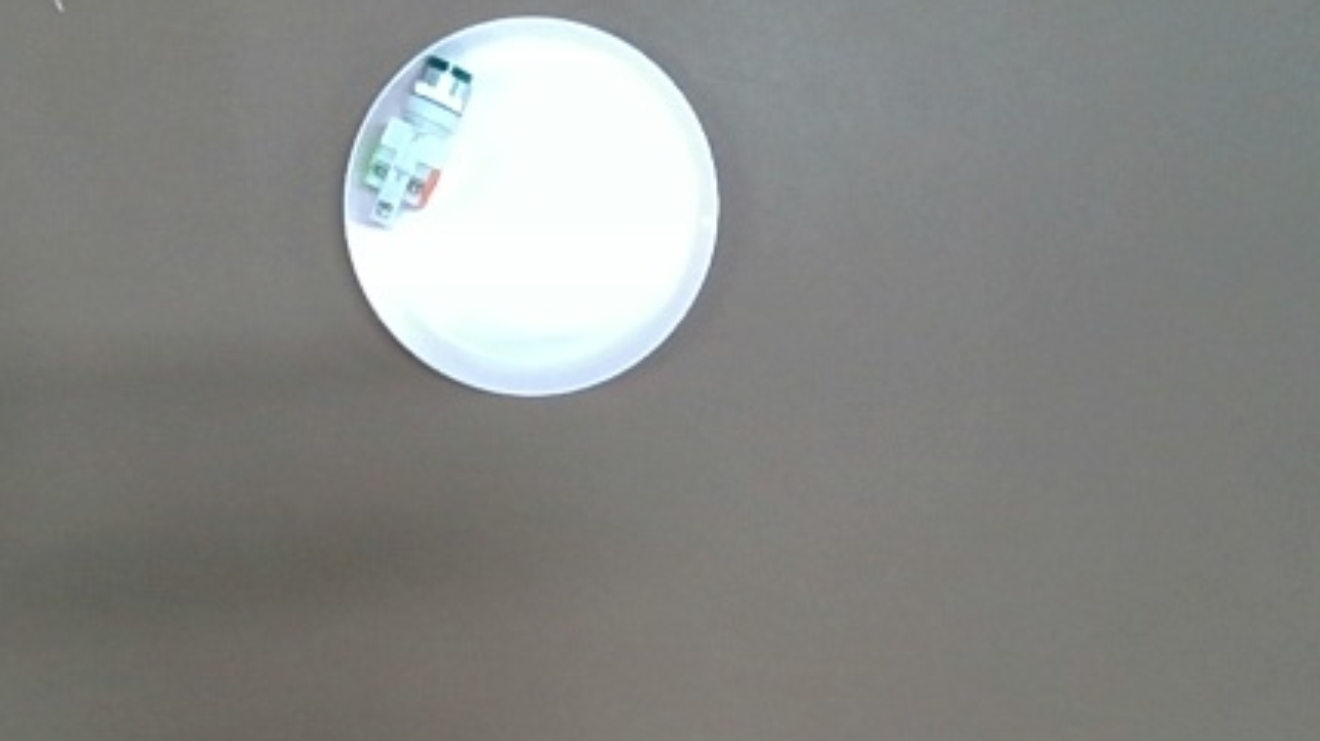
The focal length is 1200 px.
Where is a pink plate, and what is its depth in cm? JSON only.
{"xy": [570, 253], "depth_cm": 60.5}
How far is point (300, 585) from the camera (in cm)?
63.5
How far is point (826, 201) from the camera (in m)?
0.60
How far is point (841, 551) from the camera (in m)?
0.64
